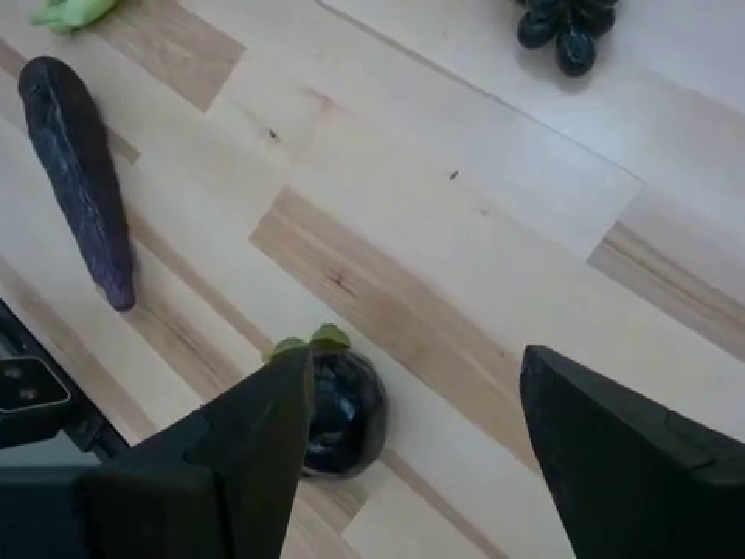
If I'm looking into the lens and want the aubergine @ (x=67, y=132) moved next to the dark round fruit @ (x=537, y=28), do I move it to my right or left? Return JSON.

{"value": "left"}

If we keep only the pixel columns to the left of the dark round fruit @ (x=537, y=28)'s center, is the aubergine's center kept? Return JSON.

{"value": "yes"}

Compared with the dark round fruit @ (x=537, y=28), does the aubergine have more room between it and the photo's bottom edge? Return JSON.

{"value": "no"}

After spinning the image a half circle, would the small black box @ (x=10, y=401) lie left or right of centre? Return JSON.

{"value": "right"}

